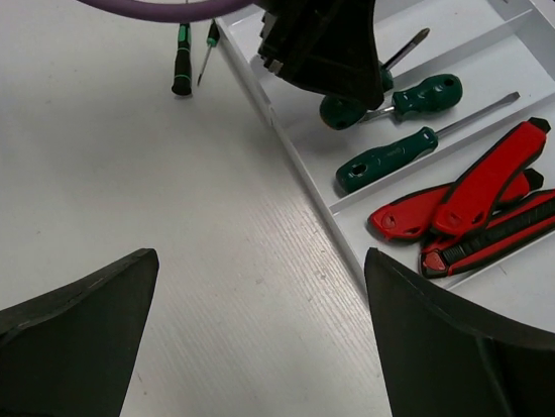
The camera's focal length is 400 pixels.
Prompt: If an object sitting exactly at the photo's centre swapped places with the slim screwdriver @ (181, 88), which way would that object move, right or left?
Response: left

Prompt: If someone blew on the slim screwdriver @ (181, 88) from the side facing the middle of the photo, which way would it drift in the image, right or left?
Response: left

